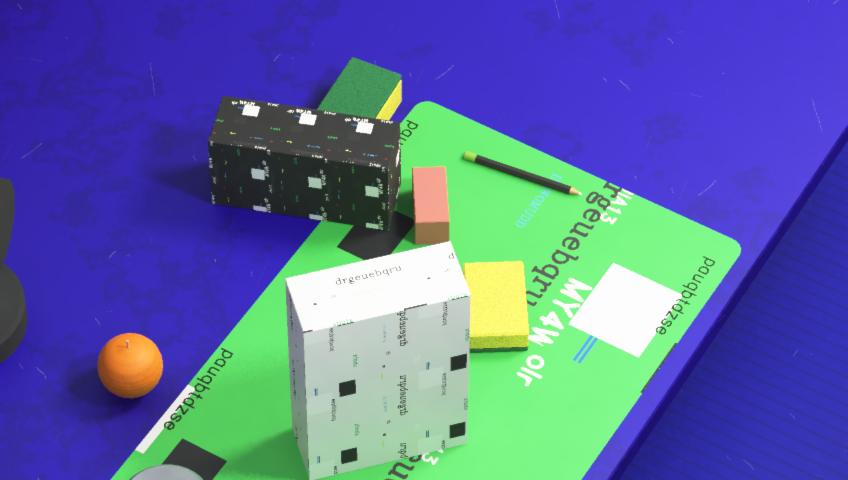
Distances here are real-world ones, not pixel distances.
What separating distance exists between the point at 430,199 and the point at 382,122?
0.090m

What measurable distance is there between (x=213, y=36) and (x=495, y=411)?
1.831 ft

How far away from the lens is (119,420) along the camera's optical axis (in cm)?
312.7

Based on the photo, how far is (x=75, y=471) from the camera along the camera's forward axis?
309.0 centimetres

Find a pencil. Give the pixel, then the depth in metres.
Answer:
(520, 173), 3.310 metres

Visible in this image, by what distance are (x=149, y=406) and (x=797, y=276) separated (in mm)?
1195

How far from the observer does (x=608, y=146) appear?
3344mm

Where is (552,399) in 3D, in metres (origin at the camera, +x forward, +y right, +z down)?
(3.143, 0.121, 0.151)

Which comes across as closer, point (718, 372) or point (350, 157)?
point (350, 157)

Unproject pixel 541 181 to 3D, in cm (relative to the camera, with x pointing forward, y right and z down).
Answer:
(330.4, 11.7, -5.8)

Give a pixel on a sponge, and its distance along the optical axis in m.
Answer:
(497,306), 3.177 m

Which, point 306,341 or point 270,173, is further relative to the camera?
point 270,173

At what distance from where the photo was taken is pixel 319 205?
3.262m

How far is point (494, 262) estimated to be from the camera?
10.534 ft

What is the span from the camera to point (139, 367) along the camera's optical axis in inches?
122.22

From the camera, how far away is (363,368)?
2.973 m

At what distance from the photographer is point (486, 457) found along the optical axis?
3.100 m

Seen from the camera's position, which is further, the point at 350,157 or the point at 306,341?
the point at 350,157

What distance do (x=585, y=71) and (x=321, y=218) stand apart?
33.3cm
